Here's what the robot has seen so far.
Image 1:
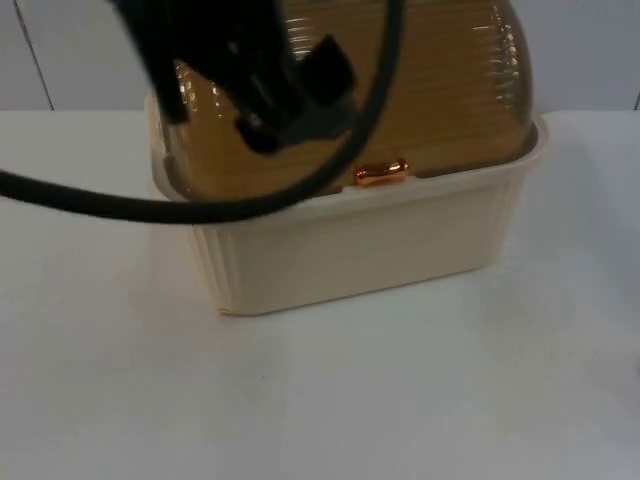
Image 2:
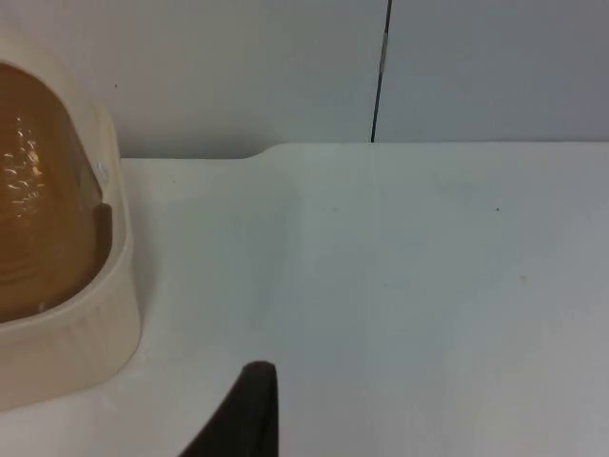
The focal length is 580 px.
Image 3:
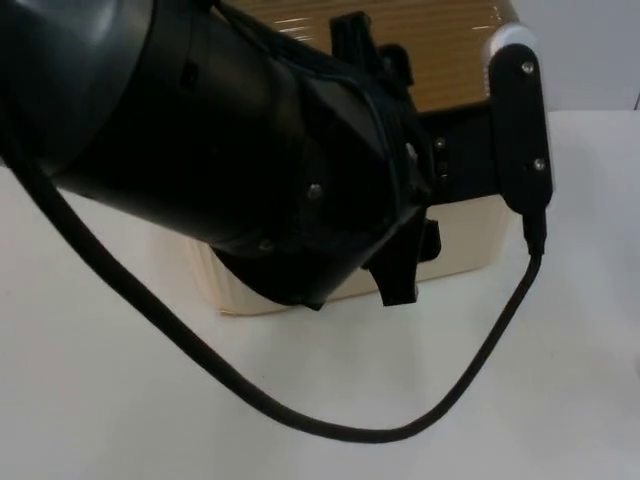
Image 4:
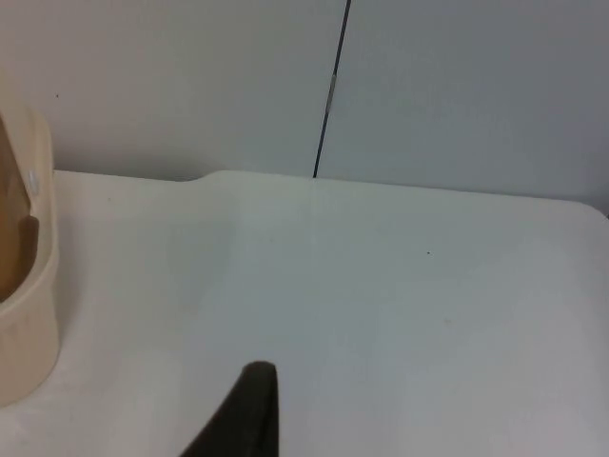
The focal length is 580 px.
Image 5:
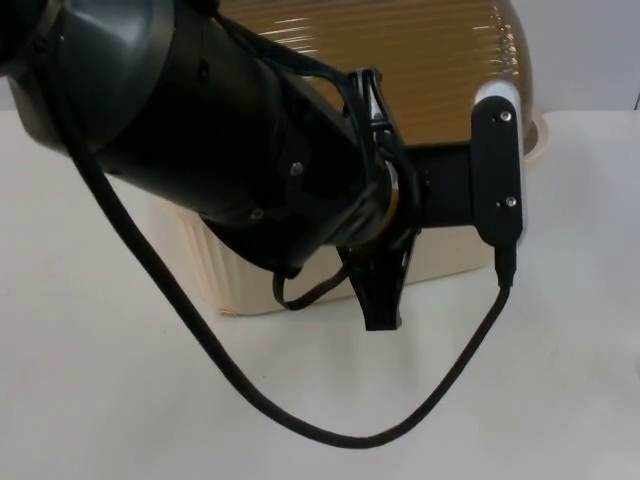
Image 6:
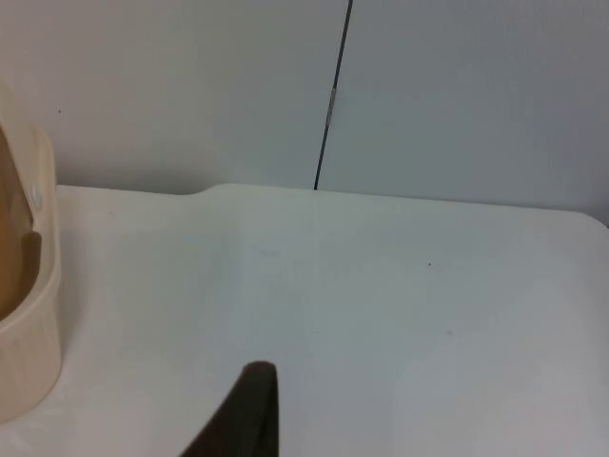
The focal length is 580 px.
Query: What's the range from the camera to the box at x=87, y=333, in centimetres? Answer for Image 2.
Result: 43.8
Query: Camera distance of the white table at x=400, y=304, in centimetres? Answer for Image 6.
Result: 62.9
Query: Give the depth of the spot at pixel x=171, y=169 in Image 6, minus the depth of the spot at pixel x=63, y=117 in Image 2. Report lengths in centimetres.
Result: 30.6
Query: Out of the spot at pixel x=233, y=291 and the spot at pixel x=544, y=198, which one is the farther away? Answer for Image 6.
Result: spot at pixel x=544, y=198
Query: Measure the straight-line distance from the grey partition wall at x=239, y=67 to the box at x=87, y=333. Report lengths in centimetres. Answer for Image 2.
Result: 34.5
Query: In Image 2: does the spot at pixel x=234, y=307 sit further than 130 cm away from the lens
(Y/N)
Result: N.
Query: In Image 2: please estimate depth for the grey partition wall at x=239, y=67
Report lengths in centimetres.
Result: 64.2
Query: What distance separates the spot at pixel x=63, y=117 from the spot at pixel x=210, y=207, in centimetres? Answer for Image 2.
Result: 25.7
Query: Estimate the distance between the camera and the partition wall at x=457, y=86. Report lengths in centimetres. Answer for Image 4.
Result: 63.7
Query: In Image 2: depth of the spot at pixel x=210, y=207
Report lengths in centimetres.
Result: 66.1
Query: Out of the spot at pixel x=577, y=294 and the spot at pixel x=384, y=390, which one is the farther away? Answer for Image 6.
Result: spot at pixel x=577, y=294
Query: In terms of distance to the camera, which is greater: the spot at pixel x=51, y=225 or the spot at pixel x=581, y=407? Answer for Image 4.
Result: spot at pixel x=581, y=407
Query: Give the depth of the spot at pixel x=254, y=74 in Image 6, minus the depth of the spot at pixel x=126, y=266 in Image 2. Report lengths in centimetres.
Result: 17.9
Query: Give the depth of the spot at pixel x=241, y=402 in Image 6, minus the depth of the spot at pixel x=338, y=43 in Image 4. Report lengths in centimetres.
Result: -50.0
